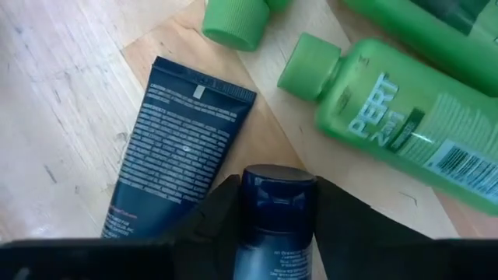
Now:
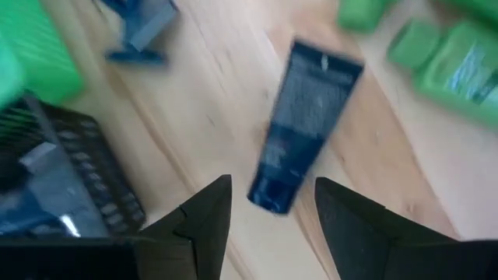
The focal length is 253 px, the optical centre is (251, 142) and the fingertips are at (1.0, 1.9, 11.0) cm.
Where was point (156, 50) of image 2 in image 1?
out of view
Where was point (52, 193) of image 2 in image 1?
out of view
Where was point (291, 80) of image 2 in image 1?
[146, 117]
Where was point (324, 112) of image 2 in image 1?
[194, 162]
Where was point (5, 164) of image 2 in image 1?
out of view
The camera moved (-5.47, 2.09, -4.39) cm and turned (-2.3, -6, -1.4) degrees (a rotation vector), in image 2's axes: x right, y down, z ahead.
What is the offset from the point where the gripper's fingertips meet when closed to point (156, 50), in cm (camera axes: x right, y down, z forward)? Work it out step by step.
Match in image 1: out of view, so can't triangulate
Depth by eye ≈ 16.6 cm
Right of the camera = (x - centre x) × depth / focal length = (156 - 251) × 16.6 / 253 = -6.2 cm
Down from the camera = (y - centre y) × depth / focal length = (50 - 142) × 16.6 / 253 = -6.0 cm
Offset = (right, down, depth) - fingertips = (-6.2, -6.0, 16.6) - (1.0, 1.9, 11.0) = (-7.2, -7.9, 5.6) cm
Is that point where the fingertips would close? no
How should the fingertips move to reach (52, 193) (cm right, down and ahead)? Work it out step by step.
Match in image 1: out of view, so can't triangulate
Depth by eye ≈ 17.5 cm
Right of the camera ≈ -14.0 cm
Down from the camera ≈ 3.6 cm
Offset = (right, down, depth) - fingertips = (-14.0, 3.6, 17.5) - (1.0, 1.9, 11.0) = (-15.0, 1.7, 6.5) cm
Is that point where the fingertips would close? no
